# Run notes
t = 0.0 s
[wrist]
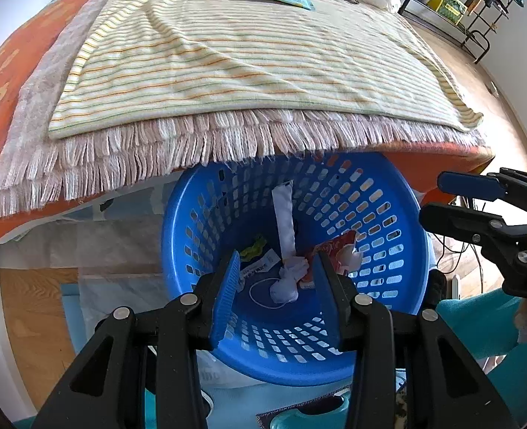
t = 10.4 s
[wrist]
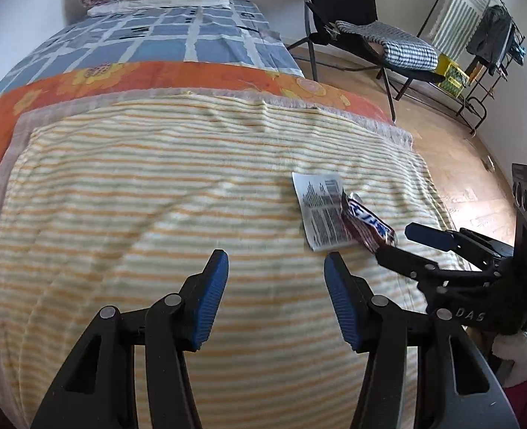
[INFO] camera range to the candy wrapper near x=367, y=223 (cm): 19
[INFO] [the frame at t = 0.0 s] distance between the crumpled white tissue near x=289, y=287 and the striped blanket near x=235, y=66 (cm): 33
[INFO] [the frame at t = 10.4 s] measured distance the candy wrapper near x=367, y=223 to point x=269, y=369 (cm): 15
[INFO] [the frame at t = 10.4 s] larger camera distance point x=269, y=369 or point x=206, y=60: point x=206, y=60
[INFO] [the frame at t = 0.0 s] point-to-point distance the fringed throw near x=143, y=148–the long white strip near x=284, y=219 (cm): 25
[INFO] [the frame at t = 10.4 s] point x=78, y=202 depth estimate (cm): 15
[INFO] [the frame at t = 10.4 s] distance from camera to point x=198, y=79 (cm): 30
